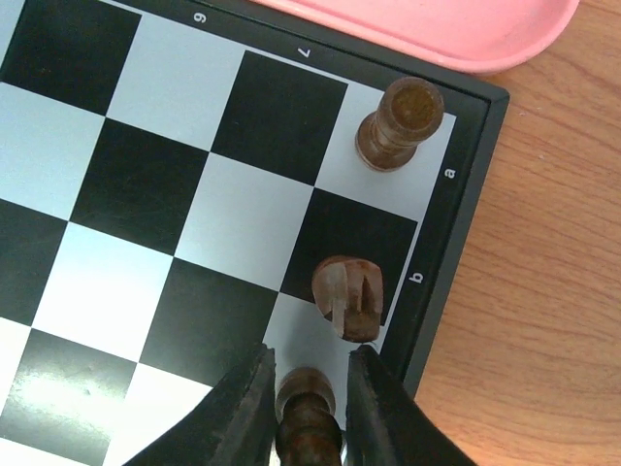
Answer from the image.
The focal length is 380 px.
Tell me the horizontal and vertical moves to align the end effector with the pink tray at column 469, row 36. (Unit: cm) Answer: 5.0 cm right and 7.6 cm up
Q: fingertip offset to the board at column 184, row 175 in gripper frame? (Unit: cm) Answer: 3.8 cm left, 3.9 cm up and 3.3 cm forward
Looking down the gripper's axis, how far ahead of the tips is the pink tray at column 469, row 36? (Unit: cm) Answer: 7.1 cm
